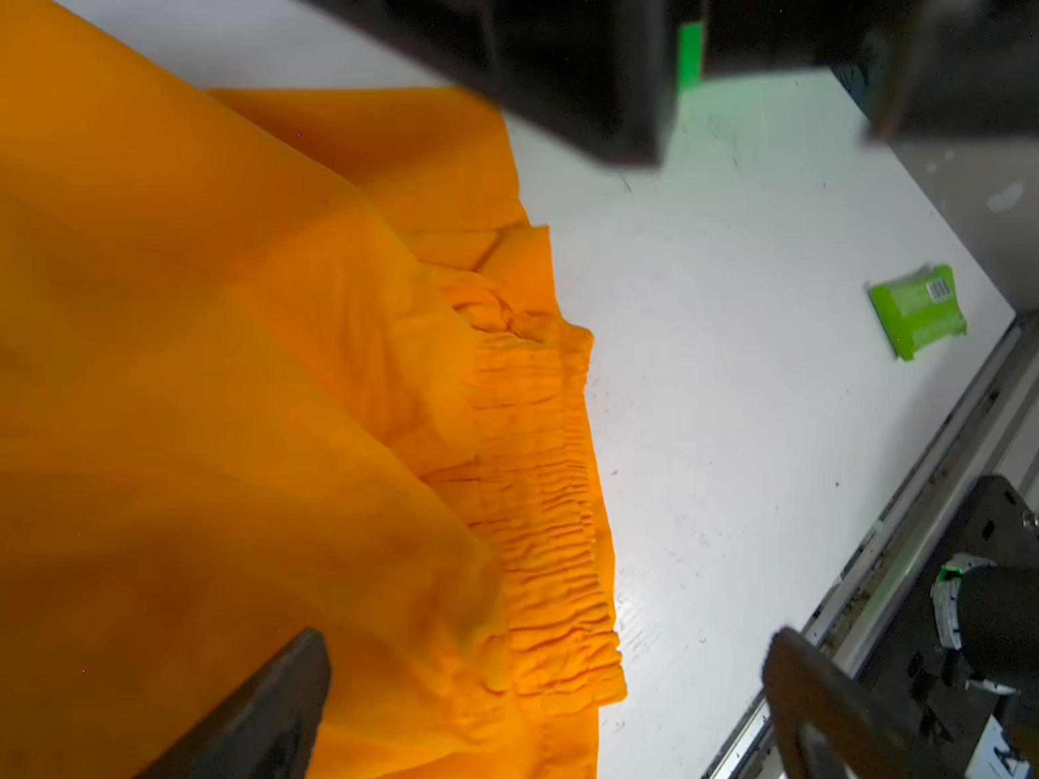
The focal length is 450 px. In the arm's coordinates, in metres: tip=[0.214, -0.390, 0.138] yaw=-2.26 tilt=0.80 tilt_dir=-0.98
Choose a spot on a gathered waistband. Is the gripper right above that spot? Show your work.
Gathered waistband: pixel (541, 488)
Going straight down, the gripper lands at: (460, 589)
Offset right in the image ≈ 0.022 m
Offset up in the image ≈ 0.039 m
Image right, in the arm's axes = (cos(yaw), sin(yaw)) = (cos(-2.26), sin(-2.26)) = (-0.636, -0.772)
Image up, in the arm's axes = (-sin(yaw), cos(yaw)) = (0.772, -0.636)
Move = offset right · image right + offset up · image up = 0.022 · (-0.636, -0.772) + 0.039 · (0.772, -0.636) = (0.016, -0.042) m
Goal = tip + move = (0.214, -0.390) + (0.016, -0.042) = (0.230, -0.432) m
Length of the move = √(0.016² + (-0.042)²) = 0.045 m
Lined up (within 0.02 m)? 0.045 ≥ 0.02, so no
